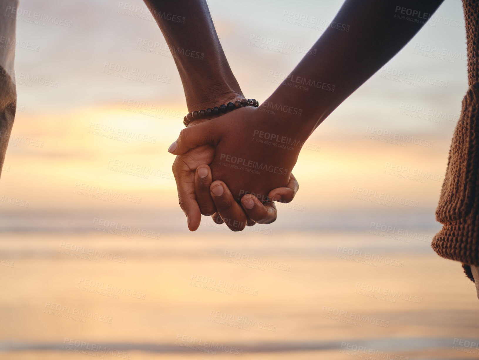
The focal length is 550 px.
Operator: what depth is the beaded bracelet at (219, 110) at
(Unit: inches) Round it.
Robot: 20 inches
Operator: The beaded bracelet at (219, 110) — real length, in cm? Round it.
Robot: 7 centimetres
